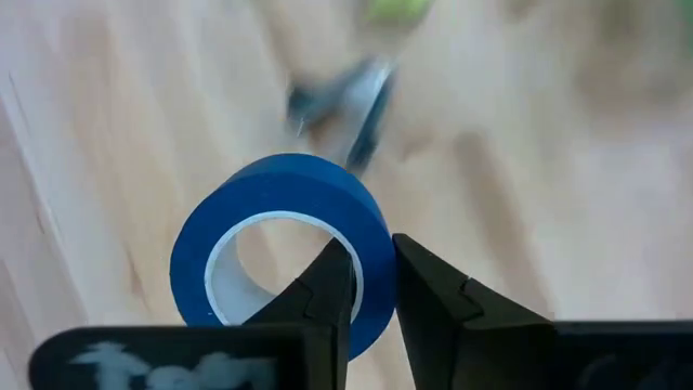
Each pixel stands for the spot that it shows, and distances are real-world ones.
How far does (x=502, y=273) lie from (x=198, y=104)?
7.68 inches

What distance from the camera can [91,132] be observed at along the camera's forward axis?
215 millimetres

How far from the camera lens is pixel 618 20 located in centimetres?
17.4

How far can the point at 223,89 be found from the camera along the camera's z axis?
201 millimetres

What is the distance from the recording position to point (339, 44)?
192mm

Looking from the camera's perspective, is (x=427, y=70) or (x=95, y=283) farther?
(x=95, y=283)

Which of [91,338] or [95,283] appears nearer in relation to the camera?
[91,338]

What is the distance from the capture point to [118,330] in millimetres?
35

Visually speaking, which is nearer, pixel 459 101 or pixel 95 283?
pixel 459 101

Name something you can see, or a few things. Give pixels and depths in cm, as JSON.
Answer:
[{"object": "blue tape roll", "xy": [284, 249], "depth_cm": 20.2}]

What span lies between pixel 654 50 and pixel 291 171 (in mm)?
200

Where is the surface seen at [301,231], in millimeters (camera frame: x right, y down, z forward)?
(-25, 21, 200)

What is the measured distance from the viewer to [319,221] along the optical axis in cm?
9.0

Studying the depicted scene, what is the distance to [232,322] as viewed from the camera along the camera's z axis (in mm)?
100

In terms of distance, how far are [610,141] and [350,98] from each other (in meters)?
0.135

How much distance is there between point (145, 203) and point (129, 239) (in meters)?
0.026

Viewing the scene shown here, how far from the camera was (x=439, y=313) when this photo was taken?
70 mm

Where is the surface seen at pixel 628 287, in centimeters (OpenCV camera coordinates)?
(14.9, 4.9, 18.3)
